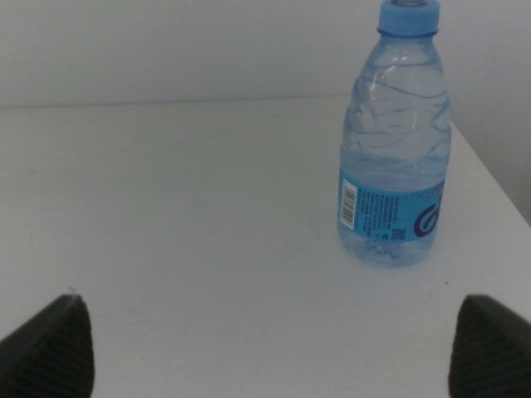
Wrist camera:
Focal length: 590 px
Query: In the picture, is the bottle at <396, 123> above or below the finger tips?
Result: Above
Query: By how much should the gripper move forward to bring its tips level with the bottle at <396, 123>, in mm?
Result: 232 mm
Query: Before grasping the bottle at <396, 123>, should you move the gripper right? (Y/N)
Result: Y
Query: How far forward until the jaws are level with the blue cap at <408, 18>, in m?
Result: 0.221 m
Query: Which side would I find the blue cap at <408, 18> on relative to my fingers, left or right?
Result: Right
